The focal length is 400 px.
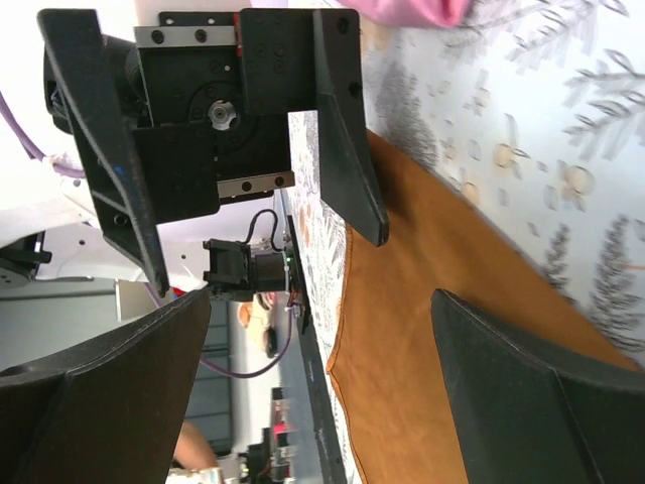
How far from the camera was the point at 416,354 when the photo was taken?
20.8 cm

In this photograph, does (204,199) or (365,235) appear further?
(204,199)

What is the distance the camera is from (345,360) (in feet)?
1.12

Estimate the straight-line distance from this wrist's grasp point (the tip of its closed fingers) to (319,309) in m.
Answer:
0.31

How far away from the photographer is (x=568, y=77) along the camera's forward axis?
0.11 meters

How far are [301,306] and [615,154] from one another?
49.4 centimetres

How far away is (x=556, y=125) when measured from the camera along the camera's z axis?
115 millimetres

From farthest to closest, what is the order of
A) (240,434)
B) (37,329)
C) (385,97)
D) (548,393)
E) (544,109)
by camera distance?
(37,329)
(240,434)
(385,97)
(544,109)
(548,393)

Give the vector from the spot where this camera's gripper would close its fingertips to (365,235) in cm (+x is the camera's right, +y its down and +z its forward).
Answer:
(2.2, -2.4, 4.0)

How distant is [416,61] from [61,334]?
3241 millimetres

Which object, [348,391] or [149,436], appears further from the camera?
[348,391]

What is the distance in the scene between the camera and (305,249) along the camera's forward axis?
0.53 meters

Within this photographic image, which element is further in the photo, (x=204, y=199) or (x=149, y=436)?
(x=204, y=199)

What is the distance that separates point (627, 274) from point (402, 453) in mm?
181

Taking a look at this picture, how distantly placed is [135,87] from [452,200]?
0.18 metres

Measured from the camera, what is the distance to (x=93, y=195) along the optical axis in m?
0.19

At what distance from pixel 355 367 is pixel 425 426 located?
12.0 centimetres

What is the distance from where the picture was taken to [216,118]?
215 mm

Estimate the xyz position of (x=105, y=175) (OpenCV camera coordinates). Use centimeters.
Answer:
(-10.4, -3.4, 18.7)

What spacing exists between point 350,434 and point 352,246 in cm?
16.1

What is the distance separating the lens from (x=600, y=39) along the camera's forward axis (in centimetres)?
10.0

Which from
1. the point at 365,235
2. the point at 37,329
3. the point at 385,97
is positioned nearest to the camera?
the point at 365,235

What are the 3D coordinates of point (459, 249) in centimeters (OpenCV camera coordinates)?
(5.6, 0.1, 16.3)

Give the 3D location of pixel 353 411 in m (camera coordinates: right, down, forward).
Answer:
(0.025, 0.137, 0.327)

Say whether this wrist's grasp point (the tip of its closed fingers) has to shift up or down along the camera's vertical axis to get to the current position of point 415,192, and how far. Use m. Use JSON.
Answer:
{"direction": "up", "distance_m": 0.046}

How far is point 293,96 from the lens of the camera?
0.21m

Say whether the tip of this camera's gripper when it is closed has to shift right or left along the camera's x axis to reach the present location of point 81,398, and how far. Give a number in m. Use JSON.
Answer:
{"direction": "left", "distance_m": 0.043}
